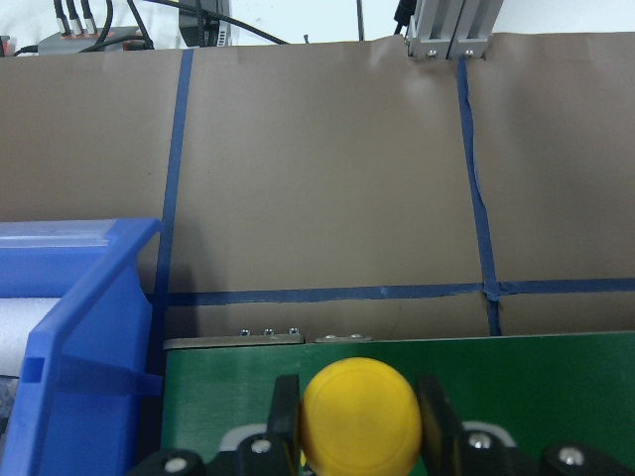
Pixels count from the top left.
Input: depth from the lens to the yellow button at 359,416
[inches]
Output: 5.4in, roughly.
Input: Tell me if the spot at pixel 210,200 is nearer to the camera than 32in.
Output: yes
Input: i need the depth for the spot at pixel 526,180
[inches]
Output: It's roughly 14.6in from the lens.
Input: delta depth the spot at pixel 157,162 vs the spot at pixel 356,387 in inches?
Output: My estimate is 9.7in.
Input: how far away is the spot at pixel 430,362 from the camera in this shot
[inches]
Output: I'd say 10.0in.
